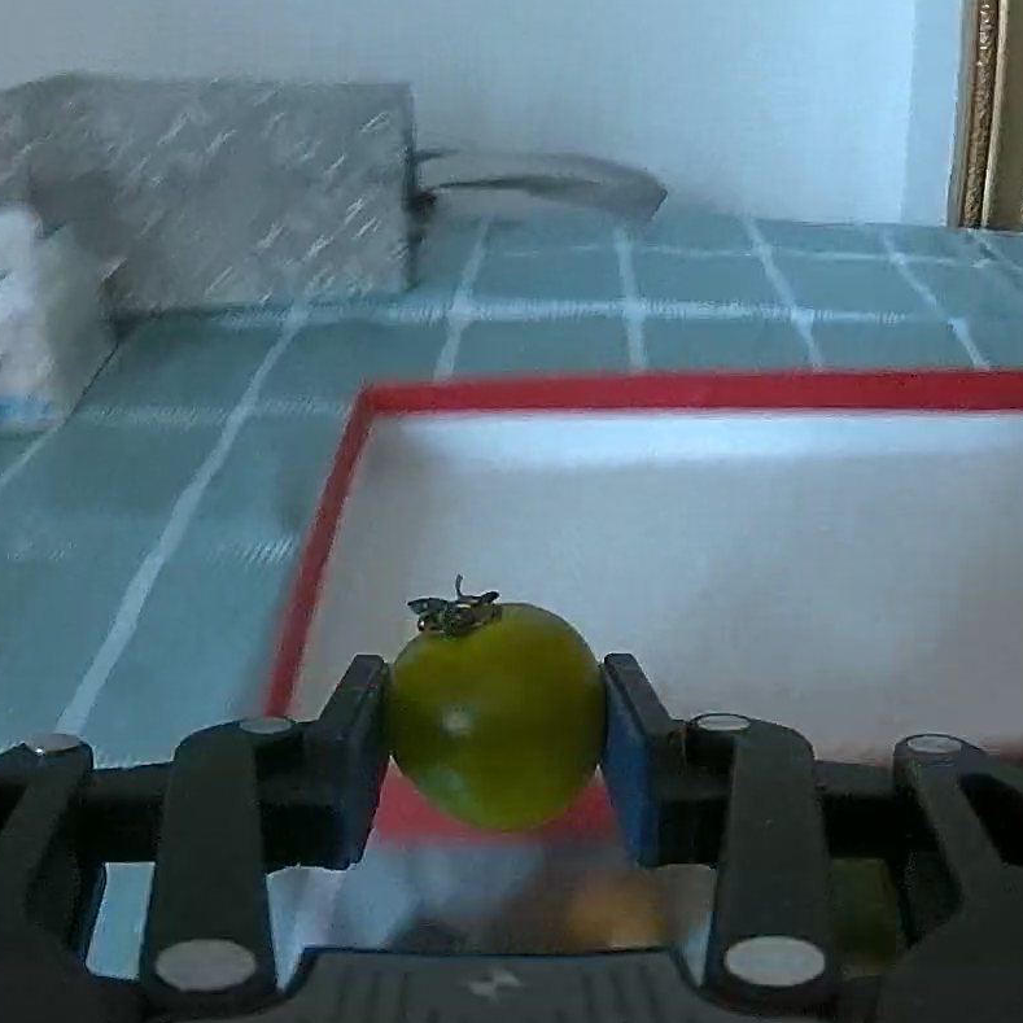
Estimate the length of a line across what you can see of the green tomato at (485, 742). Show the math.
True span ≈ 3.4 cm
Opposite edges: (461, 821), (528, 604)
Span in the image = √((528 − 461)² + (821 − 604)²) = 227 px
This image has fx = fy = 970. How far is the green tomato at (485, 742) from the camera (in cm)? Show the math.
Distance from the camera = focal length × true span / span in the image = 970 × 3.4 / 227 = 14.5 cm
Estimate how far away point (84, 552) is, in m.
0.342
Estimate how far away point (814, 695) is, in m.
0.269
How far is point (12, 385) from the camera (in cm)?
41.3
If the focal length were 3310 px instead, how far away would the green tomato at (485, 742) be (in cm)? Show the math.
Distance from the camera = focal length × true span / span in the image = 3310 × 3.4 / 227 = 49.6 cm
